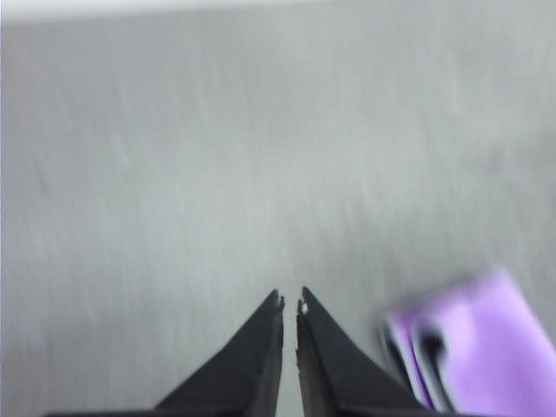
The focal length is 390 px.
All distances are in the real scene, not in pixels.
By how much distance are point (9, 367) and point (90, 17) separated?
48.0 centimetres

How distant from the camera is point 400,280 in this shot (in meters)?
0.381

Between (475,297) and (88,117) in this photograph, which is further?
(88,117)

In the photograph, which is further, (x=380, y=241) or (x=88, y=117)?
(x=88, y=117)

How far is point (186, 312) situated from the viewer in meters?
0.334

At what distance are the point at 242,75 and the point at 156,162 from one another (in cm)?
19.0

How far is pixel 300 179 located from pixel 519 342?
259 millimetres

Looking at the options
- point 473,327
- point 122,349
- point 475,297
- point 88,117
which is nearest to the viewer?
point 122,349

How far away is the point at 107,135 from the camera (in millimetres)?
442

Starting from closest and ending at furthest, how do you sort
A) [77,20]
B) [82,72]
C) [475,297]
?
[475,297], [82,72], [77,20]

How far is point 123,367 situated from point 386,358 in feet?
0.686

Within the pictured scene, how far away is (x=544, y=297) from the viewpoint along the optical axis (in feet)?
1.286

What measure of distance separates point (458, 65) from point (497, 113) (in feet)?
0.361

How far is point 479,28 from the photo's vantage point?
0.692 meters

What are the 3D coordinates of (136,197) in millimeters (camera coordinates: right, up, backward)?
(-153, 10, -396)

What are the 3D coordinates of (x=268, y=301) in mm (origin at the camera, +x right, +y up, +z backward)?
(-6, -27, -113)

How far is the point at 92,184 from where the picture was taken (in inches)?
15.69

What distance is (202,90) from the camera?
1.672ft

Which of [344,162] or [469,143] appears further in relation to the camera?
[469,143]

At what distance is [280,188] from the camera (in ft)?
1.411

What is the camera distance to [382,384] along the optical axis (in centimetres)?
7.6

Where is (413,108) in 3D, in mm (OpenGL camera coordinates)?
(171, 137, -544)

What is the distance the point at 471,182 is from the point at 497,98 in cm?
18.8
